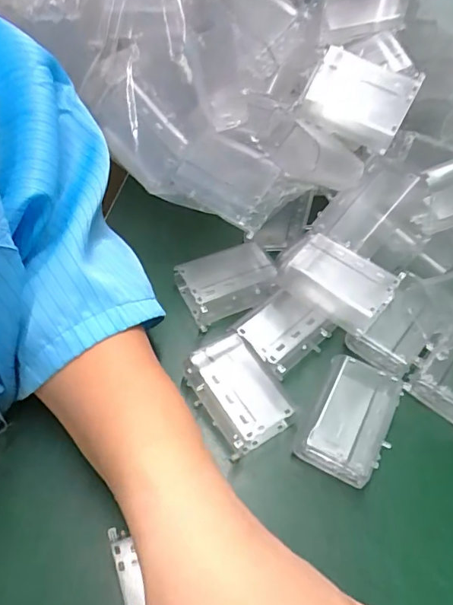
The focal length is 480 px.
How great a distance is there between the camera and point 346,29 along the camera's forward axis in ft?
1.00

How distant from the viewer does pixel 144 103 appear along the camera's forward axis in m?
0.28

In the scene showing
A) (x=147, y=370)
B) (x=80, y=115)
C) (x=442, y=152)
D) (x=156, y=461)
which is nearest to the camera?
(x=156, y=461)

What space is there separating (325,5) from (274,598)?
1.007ft

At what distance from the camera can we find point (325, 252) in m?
0.27

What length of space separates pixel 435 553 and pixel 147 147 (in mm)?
263

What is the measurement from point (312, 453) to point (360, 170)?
0.521 ft

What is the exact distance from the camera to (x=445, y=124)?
0.30m

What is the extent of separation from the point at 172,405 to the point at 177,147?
0.16 meters

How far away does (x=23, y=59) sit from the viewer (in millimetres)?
233

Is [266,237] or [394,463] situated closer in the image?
[394,463]

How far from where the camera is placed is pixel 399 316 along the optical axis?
0.904 ft

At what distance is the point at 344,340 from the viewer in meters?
0.28

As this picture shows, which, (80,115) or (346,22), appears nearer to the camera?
(80,115)

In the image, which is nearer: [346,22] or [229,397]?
[229,397]

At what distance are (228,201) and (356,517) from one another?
0.17 meters

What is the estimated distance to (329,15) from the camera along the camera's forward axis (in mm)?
296

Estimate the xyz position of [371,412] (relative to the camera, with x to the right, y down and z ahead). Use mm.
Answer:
(72, 55, 243)

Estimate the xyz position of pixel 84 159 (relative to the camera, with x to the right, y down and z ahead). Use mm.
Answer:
(-76, -76, 256)

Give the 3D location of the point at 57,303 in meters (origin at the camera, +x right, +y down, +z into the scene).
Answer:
(-0.072, 0.000, 0.204)

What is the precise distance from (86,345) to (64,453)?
7.6 centimetres

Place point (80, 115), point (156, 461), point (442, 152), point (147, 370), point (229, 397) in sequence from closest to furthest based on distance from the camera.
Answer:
point (156, 461), point (147, 370), point (229, 397), point (80, 115), point (442, 152)

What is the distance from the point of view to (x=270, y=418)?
235 mm
